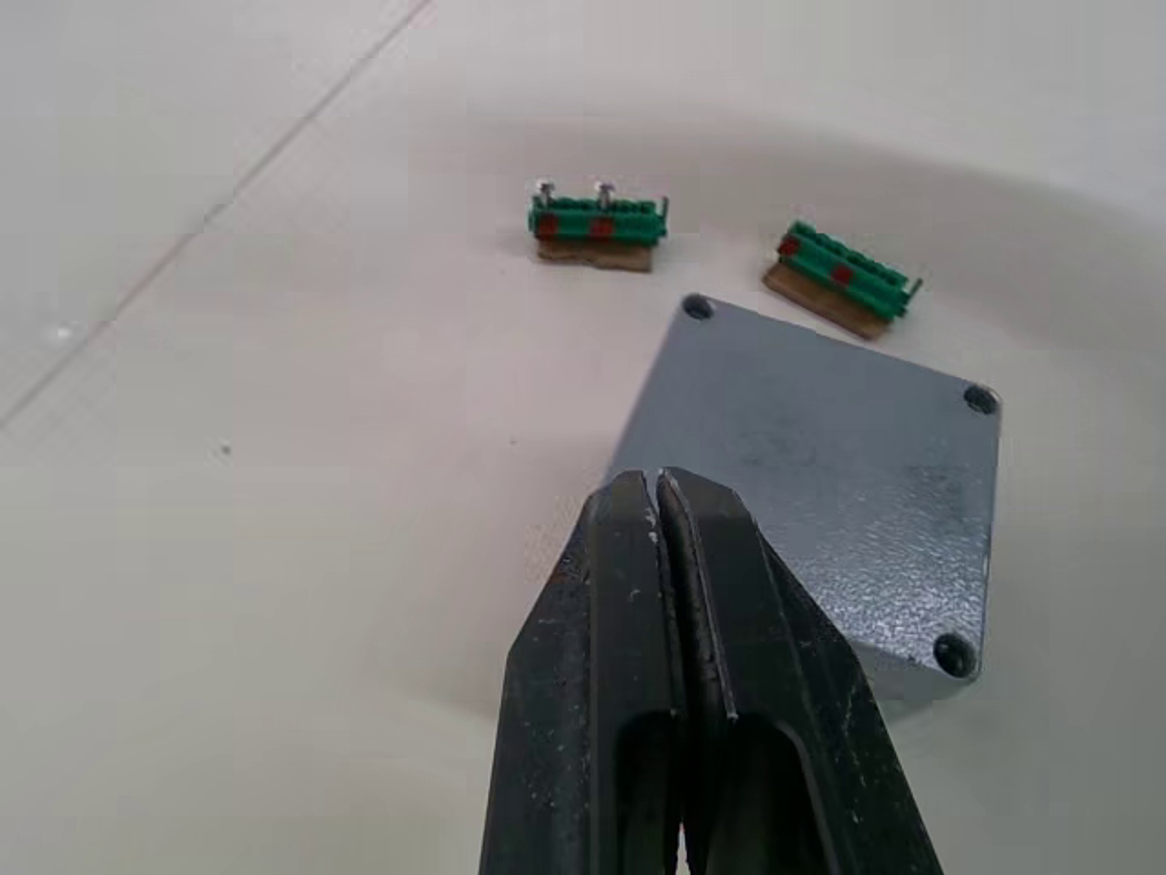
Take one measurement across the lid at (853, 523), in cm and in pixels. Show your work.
Physical span ≈ 7.3 cm
Opposite edges: (619, 447), (988, 567)
Span in pixels = sqrt((988 - 619)^2 + (567 - 447)^2) = 388 px
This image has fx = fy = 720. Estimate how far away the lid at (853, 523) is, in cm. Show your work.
Distance from the camera = focal length * physical span / span in pixels = 720 * 7.3 / 388 = 13.5 cm
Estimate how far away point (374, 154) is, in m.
0.266
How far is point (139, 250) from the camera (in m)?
0.234
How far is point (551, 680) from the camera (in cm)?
6.2
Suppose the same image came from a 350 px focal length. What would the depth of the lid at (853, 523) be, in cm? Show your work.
Distance from the camera = focal length * physical span / span in pixels = 350 * 7.3 / 388 = 6.6 cm
